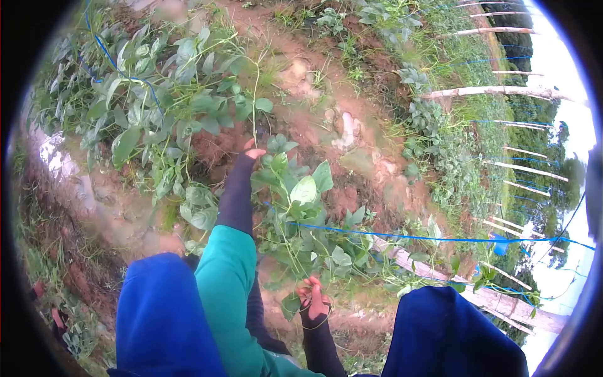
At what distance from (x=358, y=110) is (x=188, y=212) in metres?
1.04

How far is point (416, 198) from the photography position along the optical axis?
1506 millimetres

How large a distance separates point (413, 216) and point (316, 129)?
1.17m

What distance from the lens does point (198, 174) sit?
678 mm

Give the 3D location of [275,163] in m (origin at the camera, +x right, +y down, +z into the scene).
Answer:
(-0.089, -0.085, 0.557)

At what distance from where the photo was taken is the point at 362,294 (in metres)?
1.36

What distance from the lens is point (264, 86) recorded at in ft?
2.61

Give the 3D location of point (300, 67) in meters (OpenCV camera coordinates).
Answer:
(-0.033, -0.668, 0.877)

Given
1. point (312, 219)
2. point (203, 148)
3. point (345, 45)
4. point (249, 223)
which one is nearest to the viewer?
point (249, 223)

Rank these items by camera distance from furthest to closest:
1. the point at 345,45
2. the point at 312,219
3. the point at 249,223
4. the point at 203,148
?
the point at 345,45, the point at 203,148, the point at 312,219, the point at 249,223

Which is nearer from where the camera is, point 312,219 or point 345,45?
point 312,219

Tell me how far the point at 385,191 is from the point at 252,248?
1.21m

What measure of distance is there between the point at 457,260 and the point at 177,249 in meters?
1.12

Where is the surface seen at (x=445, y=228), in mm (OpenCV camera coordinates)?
(1842, 472, 2044)

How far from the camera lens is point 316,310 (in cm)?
37.9

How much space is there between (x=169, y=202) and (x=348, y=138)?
1.02m

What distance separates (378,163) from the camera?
1.26m

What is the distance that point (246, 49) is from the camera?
25.43 inches

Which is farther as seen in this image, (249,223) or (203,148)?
(203,148)

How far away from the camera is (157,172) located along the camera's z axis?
322 millimetres

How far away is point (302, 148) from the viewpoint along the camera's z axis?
88.0 centimetres

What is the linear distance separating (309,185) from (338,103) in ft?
2.45
